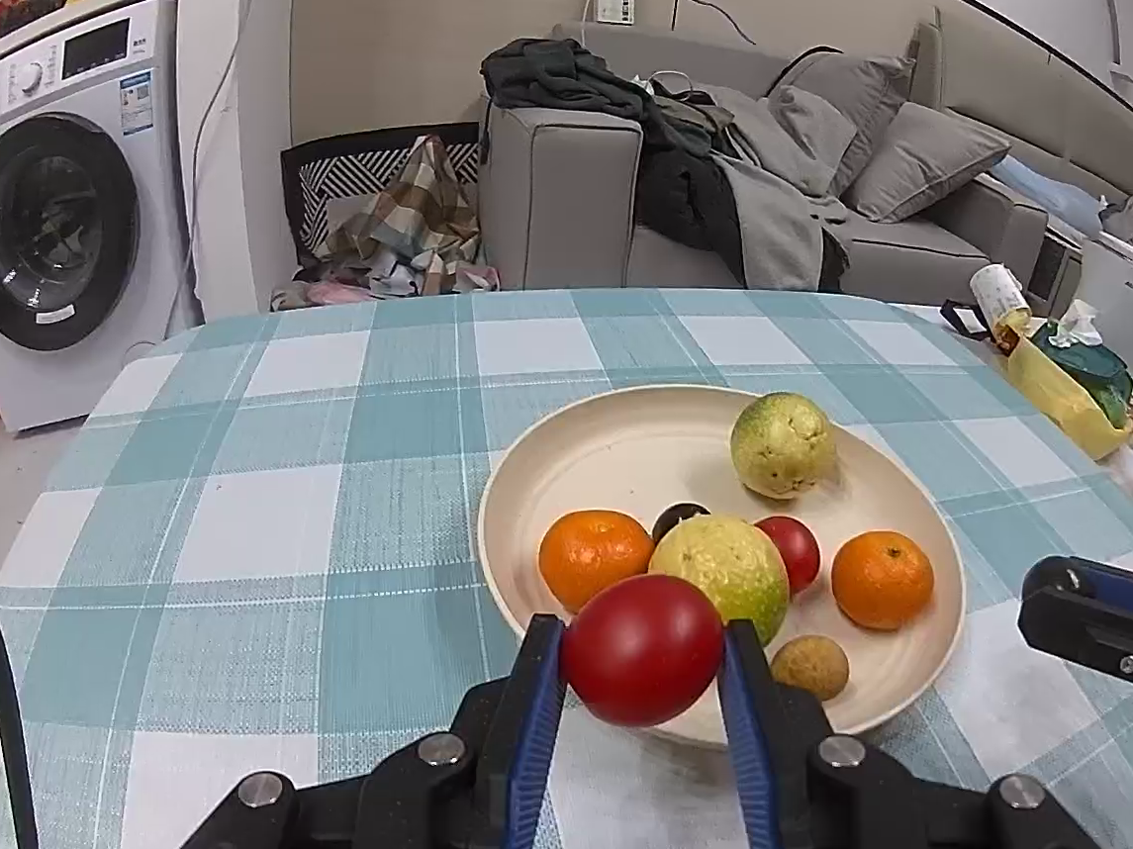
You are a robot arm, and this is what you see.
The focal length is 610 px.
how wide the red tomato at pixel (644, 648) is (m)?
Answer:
~0.033m
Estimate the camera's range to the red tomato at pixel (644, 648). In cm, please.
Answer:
~11.6cm
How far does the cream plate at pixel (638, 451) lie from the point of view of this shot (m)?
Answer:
~0.337m
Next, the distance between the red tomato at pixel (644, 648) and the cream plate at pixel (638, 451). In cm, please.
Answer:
~22.5cm
